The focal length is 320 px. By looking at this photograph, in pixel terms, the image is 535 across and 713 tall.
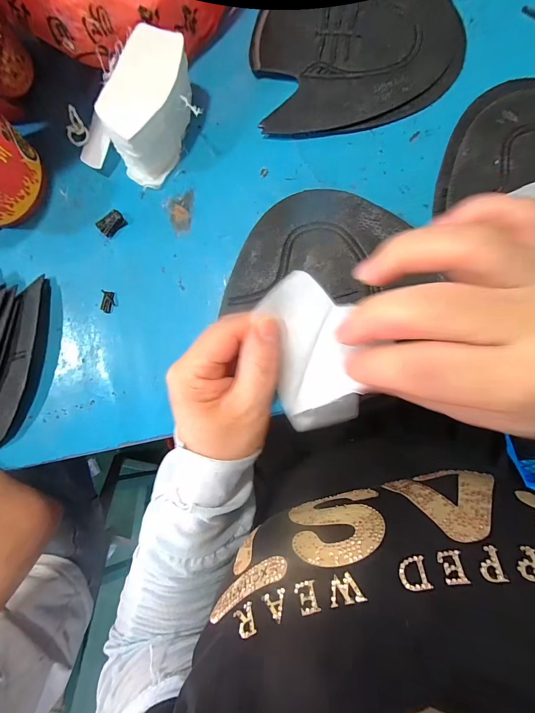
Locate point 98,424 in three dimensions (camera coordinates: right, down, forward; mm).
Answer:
(-171, 69, 324)

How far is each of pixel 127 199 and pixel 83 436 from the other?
0.25m

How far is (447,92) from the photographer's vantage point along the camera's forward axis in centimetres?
29.9

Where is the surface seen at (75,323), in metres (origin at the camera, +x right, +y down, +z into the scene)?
(-0.200, -0.035, 0.332)

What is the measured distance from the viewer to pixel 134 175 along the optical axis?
1.081 ft

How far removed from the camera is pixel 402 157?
303mm

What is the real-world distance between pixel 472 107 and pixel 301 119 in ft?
0.51

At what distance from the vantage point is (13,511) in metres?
0.29

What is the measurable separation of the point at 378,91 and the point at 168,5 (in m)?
0.20

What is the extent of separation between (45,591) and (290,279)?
0.55m

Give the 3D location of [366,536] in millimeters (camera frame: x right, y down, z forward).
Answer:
(55, 100, 176)

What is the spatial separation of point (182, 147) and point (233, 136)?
0.05 meters

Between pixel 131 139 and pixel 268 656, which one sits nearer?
pixel 268 656

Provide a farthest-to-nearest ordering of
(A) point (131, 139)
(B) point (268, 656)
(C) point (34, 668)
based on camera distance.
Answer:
(C) point (34, 668), (A) point (131, 139), (B) point (268, 656)

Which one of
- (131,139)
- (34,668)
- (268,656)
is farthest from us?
(34,668)

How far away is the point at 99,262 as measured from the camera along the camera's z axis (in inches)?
13.20

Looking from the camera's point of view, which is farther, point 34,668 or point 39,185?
point 34,668

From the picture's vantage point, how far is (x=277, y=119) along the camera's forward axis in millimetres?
312

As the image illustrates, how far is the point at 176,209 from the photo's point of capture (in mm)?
327

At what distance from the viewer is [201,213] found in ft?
1.06

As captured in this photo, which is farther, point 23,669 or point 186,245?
point 23,669

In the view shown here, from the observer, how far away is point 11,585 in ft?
0.93
